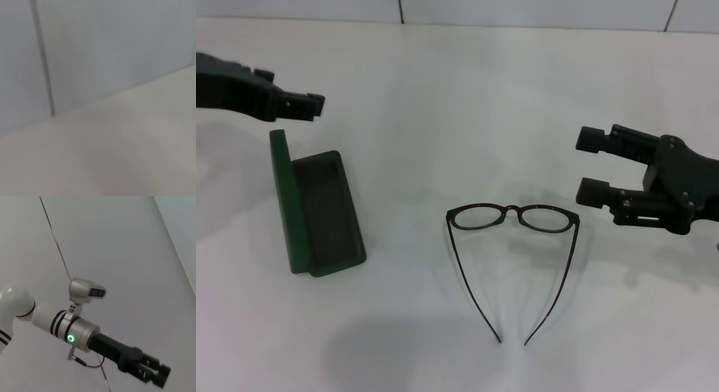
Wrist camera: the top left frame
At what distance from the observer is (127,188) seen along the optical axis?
0.398 m

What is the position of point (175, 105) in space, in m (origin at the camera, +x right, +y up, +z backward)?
(0.173, -0.016, -0.555)

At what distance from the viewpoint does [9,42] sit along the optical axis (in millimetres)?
368

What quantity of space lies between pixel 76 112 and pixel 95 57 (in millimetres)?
127

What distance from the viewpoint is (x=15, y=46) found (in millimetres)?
377

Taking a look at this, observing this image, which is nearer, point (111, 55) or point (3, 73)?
point (3, 73)

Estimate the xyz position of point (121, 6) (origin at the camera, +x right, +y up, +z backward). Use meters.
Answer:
(0.040, 0.157, -0.431)

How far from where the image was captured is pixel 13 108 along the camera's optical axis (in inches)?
17.69

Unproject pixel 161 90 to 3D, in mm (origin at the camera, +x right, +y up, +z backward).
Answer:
(151, 19, -592)

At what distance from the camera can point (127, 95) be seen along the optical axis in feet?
1.883

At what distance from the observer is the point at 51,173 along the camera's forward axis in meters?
0.416

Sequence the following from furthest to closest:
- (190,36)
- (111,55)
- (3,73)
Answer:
1. (190,36)
2. (111,55)
3. (3,73)

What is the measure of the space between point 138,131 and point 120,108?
0.239 ft

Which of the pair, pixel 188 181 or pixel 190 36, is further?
pixel 190 36

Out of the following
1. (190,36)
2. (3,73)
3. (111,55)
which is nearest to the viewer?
(3,73)

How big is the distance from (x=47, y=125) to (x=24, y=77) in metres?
0.121

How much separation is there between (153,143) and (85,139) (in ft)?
0.418

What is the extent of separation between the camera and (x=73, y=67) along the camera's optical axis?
1.510ft

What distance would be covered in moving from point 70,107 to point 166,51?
25.8 cm

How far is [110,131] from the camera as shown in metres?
0.490

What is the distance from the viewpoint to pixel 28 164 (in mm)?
428

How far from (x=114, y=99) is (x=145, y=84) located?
0.319ft

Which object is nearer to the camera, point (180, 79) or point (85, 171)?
point (85, 171)
